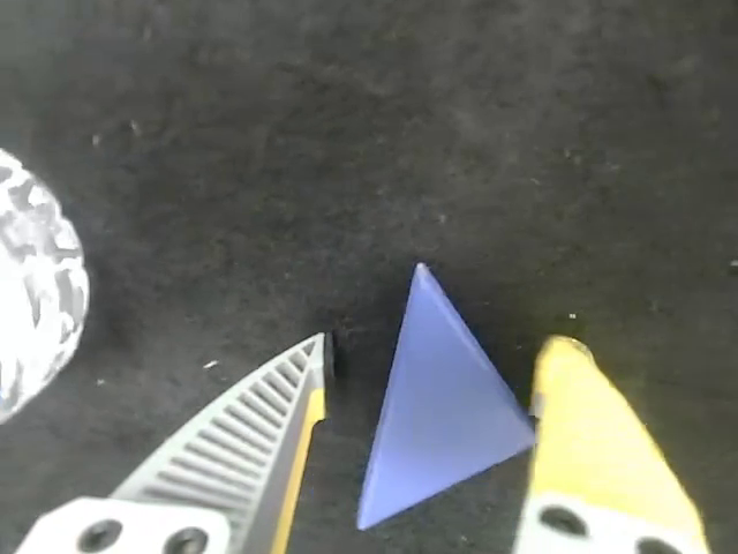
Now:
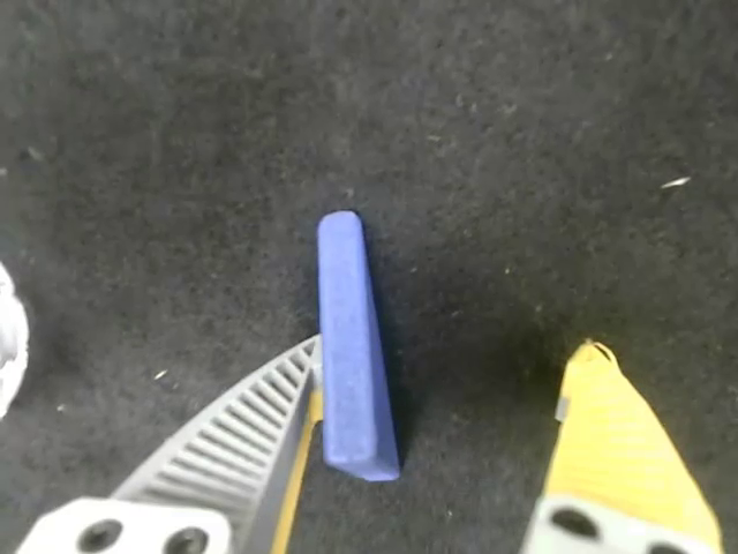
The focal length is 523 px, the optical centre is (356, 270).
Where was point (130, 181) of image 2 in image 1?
[227, 172]
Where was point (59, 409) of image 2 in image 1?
[99, 383]
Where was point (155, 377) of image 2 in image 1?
[204, 367]
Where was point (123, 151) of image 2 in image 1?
[227, 142]
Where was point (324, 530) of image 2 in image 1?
[339, 540]
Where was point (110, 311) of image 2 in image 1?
[176, 294]
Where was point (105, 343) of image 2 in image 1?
[163, 325]
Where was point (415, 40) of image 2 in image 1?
[538, 86]
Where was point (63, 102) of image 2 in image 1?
[178, 82]
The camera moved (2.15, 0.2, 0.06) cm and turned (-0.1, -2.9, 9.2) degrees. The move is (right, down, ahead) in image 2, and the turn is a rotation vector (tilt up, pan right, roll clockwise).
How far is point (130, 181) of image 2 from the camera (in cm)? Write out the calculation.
Same point in image 1: (227, 172)
Lens distortion: small
Without the rotation = (227, 172) rotated by (0.1, 2.9, -9.2) degrees = (241, 192)
Shift in x = 241 - 130 = 111 px
Pixels from centre = 241 - 356 = -115 px
Depth = (focal length · move right - pixels from centre · move ahead) / shift = (523 · 2.15 - (-115) · 0.06) / 111 = (1124.45 - (-6.9)) / 111 = 1131.35 / 111 = 10.2 cm
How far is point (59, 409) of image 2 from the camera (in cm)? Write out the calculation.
Same point in image 1: (99, 383)
Lens distortion: small
Without the rotation = (99, 383) rotated by (0.1, 2.9, -9.2) degrees = (152, 416)
Shift in x = 152 - 59 = 93 px
Pixels from centre = 152 - 356 = -204 px
Depth = (focal length · move right - pixels from centre · move ahead) / shift = (523 · 2.15 - (-204) · 0.06) / 93 = (1124.45 - (-12.24)) / 93 = 1136.69 / 93 = 12.2 cm
